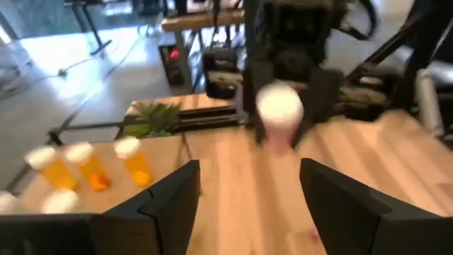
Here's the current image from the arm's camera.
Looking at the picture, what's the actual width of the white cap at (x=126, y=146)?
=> 2.6 centimeters
